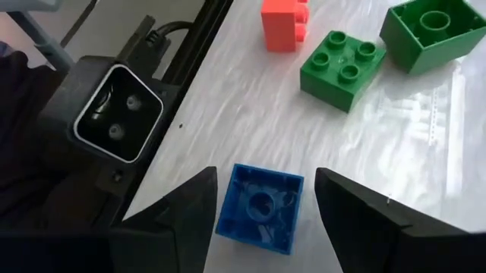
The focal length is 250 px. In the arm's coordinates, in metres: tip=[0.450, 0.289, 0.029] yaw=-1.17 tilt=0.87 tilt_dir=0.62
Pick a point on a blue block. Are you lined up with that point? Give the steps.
Blue block: at (259, 208)
Where the gripper would land if lowered vertically: (267, 178)
Offset right in the image ≈ -0.004 m
Offset up in the image ≈ -0.012 m
Image right, in the arm's axes = (cos(yaw), sin(yaw)) = (cos(-1.17), sin(-1.17)) = (0.390, -0.921)
Image up, in the arm's axes = (-sin(yaw), cos(yaw)) = (0.921, 0.390)
Move = offset right × image right + offset up × image up = -0.004 × (0.390, -0.921) + (-0.012) × (0.921, 0.390) = (-0.013, -0.001) m
New position = tip + move = (0.450, 0.289) + (-0.013, -0.001) = (0.437, 0.288) m
Length of the move = √((-0.013)² + (-0.001)²) = 0.013 m
Lined up (within 0.02 m)? 0.013 < 0.02, so yes
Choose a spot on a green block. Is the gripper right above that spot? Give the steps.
Green block: at (339, 67)
Where the gripper would land if lowered vertically: (267, 178)
Offset right in the image ≈ 0.040 m
Offset up in the image ≈ 0.056 m
Image right, in the arm's axes = (cos(yaw), sin(yaw)) = (cos(-1.17), sin(-1.17)) = (0.390, -0.921)
Image up, in the arm's axes = (-sin(yaw), cos(yaw)) = (0.921, 0.390)
Move = offset right × image right + offset up × image up = 0.040 × (0.390, -0.921) + 0.056 × (0.921, 0.390) = (0.067, -0.015) m
New position = tip + move = (0.450, 0.289) + (0.067, -0.015) = (0.517, 0.274) m
Length of the move = √(0.067² + (-0.015)²) = 0.069 m
Lined up (within 0.02 m)? 0.069 ≥ 0.02, so no
